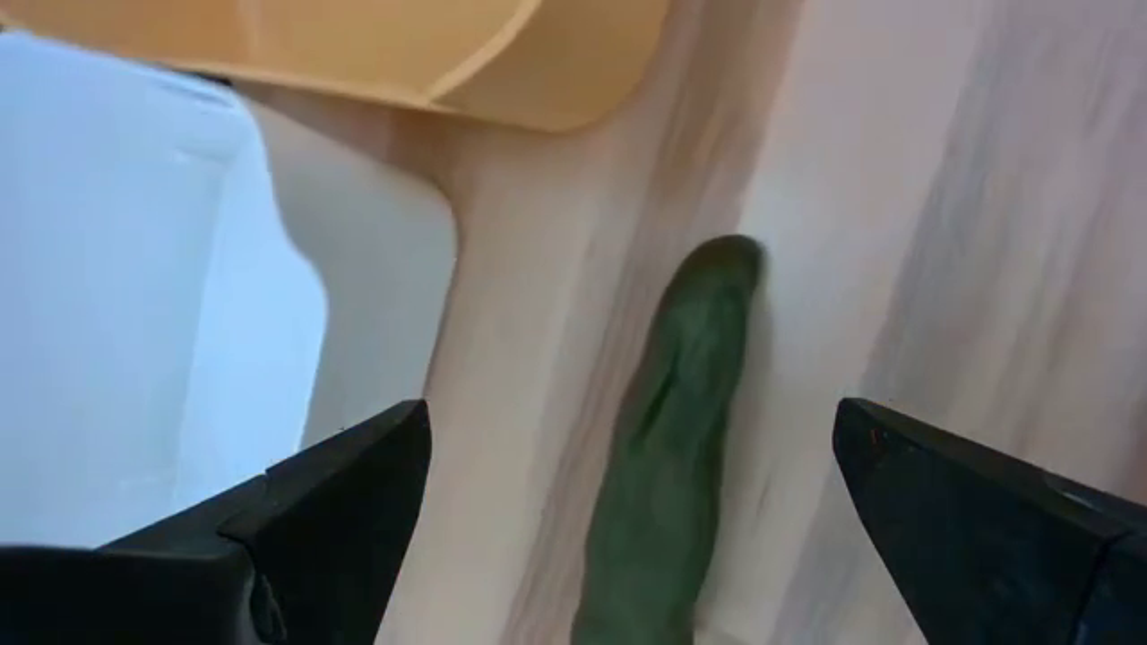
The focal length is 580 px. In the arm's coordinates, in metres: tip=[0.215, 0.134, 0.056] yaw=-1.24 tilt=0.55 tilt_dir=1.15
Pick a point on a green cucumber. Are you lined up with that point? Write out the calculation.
Green cucumber: at (672, 439)
Going straight down, the gripper lands at: (683, 408)
Offset right in the picture ≈ -0.003 m
Offset up in the picture ≈ -0.009 m
Picture right, in the arm's axes = (cos(yaw), sin(yaw)) = (cos(-1.24), sin(-1.24)) = (0.325, -0.946)
Picture up, in the arm's axes = (-sin(yaw), cos(yaw)) = (0.946, 0.325)
Move = offset right · picture right + offset up · picture up = -0.003 · (0.325, -0.946) + (-0.009) · (0.946, 0.325) = (-0.009, 0.000) m
Goal = tip + move = (0.215, 0.134) + (-0.009, 0.000) = (0.206, 0.134) m
Distance to move = √((-0.009)² + 0.000²) = 0.009 m
Lined up (within 0.02 m)? 0.009 < 0.02, so yes
